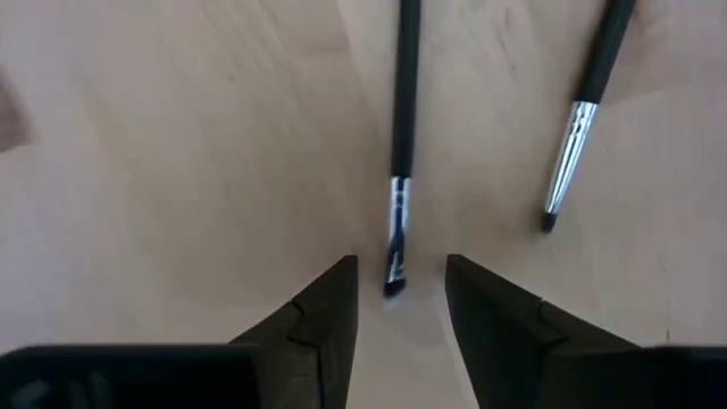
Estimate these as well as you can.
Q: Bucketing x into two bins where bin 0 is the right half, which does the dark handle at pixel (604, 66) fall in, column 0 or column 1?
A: Column 0
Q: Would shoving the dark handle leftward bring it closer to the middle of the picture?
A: Yes
